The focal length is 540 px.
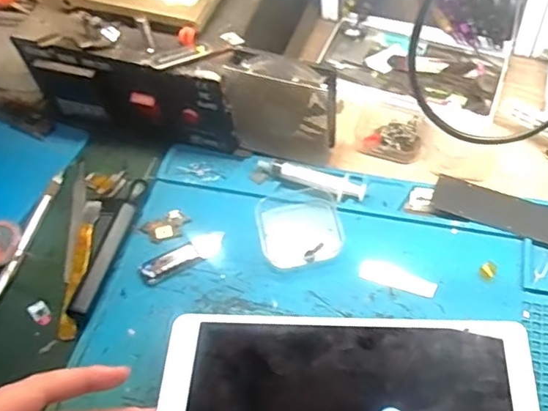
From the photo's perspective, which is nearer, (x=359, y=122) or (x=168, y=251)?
(x=168, y=251)

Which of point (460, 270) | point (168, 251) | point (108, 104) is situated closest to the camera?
point (460, 270)

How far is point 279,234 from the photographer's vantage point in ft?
1.431

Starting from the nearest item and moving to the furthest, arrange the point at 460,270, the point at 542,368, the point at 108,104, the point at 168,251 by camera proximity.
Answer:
the point at 542,368 < the point at 460,270 < the point at 168,251 < the point at 108,104

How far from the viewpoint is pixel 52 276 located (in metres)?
0.444

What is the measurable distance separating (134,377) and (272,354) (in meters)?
0.098

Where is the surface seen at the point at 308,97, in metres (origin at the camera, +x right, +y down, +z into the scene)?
(0.030, -0.084, 0.450)

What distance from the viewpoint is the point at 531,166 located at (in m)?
0.462

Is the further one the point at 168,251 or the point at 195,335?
the point at 168,251

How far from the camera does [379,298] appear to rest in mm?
395

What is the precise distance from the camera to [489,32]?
54.7cm

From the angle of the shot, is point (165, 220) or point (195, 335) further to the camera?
point (165, 220)

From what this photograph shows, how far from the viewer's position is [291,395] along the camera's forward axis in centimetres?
34.4

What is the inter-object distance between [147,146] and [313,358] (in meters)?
0.261

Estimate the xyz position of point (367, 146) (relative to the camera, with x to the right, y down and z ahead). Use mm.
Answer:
(86, -52, 494)

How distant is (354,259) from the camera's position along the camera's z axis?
41.7 cm

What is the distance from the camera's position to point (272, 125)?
47.1 cm

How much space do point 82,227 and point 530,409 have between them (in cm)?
36.5

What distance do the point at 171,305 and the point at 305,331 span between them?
0.345 ft

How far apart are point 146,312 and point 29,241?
0.117m

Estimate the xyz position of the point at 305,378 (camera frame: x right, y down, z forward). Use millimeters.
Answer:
(21, 115, 350)

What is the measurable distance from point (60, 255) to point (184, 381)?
0.161 m

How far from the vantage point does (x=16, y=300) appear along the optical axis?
43.1cm
